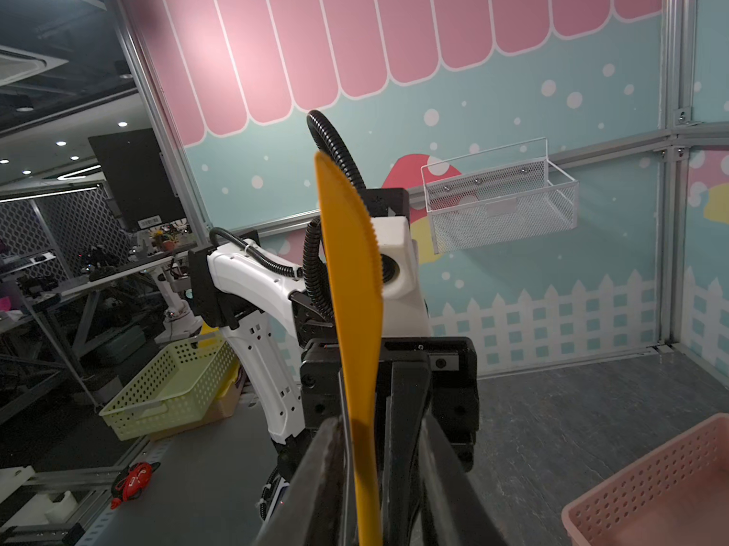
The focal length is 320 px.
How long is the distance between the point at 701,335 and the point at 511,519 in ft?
1.807

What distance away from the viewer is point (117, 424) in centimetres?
76.2

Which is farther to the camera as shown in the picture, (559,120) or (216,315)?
(559,120)

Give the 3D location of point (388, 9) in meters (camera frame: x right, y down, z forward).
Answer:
(0.048, -0.479, 0.596)

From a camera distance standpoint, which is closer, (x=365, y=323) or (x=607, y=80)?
(x=365, y=323)

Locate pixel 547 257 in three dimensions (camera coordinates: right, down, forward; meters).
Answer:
(0.417, -0.034, 0.706)

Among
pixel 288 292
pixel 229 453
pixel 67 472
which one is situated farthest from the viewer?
pixel 67 472

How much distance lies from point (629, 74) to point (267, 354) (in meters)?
0.809

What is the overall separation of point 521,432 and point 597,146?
21.29 inches

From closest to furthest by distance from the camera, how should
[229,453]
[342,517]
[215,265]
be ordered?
[342,517] < [215,265] < [229,453]

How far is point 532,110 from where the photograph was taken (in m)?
0.617

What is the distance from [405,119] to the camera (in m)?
0.657

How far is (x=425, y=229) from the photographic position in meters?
0.724

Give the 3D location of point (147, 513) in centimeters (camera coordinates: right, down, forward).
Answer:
(-41.1, 42.8, 65.8)

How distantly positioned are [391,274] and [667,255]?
2.653ft

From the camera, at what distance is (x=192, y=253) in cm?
43.8

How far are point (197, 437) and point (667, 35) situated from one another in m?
1.254

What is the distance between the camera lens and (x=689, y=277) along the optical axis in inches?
24.97

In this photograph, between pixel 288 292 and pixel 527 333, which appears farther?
pixel 527 333

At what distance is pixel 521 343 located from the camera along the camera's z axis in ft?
2.580

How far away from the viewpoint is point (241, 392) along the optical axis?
3.063ft

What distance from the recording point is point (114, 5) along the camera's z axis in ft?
2.120

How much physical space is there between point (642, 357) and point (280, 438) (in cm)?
73.7
